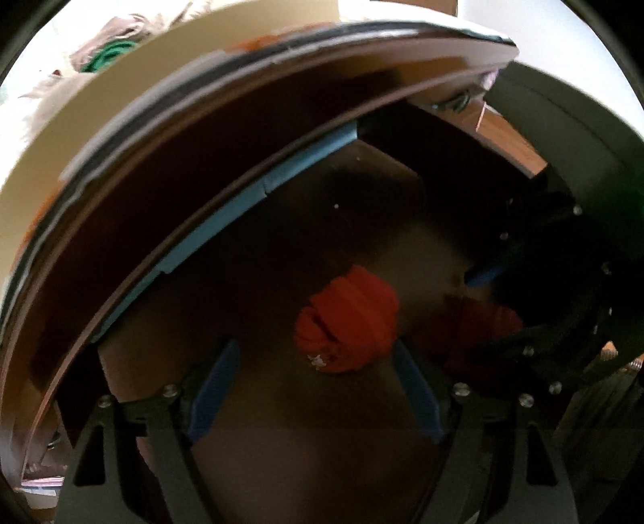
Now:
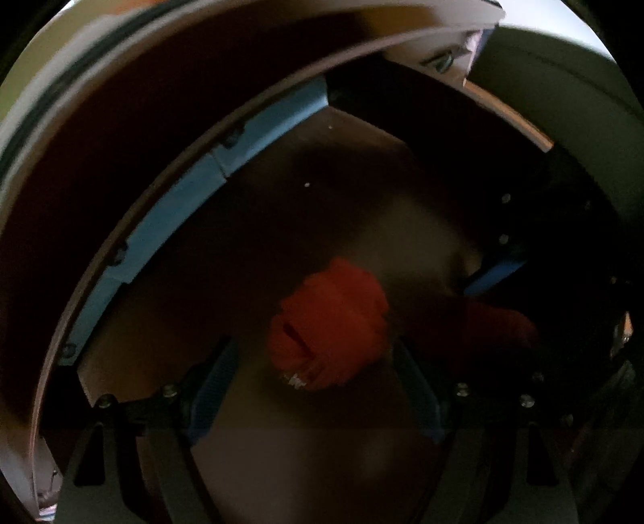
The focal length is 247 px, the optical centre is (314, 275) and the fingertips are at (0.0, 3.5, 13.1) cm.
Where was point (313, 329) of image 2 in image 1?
[338, 316]
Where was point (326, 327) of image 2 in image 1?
[349, 316]
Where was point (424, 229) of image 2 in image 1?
[431, 249]
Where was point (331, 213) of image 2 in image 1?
[354, 230]
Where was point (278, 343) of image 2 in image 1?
[306, 329]
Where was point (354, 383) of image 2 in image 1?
[363, 376]
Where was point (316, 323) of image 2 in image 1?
[341, 312]
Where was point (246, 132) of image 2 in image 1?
[289, 157]
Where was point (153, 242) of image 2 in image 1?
[197, 240]
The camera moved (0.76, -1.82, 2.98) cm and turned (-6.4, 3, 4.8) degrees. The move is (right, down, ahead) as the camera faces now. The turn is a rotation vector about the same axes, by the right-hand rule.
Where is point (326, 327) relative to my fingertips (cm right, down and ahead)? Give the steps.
Same point in image 1: (349, 316)
Lens distortion: small
Without the rotation = (349, 316) rotated by (6.4, -3, -4.8) degrees = (338, 285)
Parallax in y = 285 - 327 = -42 px
Pixels from centre = 285 - 275 = 10 px
Depth = (focal length * move down - pixels from centre * move ahead) / parallax = (247 * (-1.82) - 10 * 2.98) / (-42) = (-449.54 - 29.8) / (-42) = -479.34 / (-42) = 11.4 cm
Right of the camera = (x - centre x) * depth / focal length = (326 - 314) * 11.4 / 247 = 0.6 cm
Down from the camera = (y - centre y) * depth / focal length = (327 - 275) * 11.4 / 247 = 2.4 cm
Offset = (right, down, depth) - fingertips = (0.6, 2.4, 11.4) - (0.0, 3.5, 13.1) = (0.6, -1.1, -1.7) cm
If I closed now, would that point be between the fingertips? maybe
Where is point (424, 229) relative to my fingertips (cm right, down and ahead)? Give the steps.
Same point in image 1: (431, 249)
Lens distortion: small
Without the rotation = (431, 249) rotated by (6.4, -3, -4.8) degrees = (414, 212)
Parallax in y = 212 - 229 = -17 px
Pixels from centre = 212 - 275 = -63 px
Depth = (focal length * move down - pixels from centre * move ahead) / parallax = (247 * (-1.82) - (-63) * 2.98) / (-17) = (-449.54 - (-187.74)) / (-17) = -261.8 / (-17) = 15.4 cm
Right of the camera ~ 7.4 cm
Down from the camera ~ -3.1 cm
Offset = (right, down, depth) - fingertips = (7.4, -3.1, 15.4) - (0.0, 3.5, 13.1) = (7.4, -6.6, 2.3) cm
If I closed now, would that point be between the fingertips? no
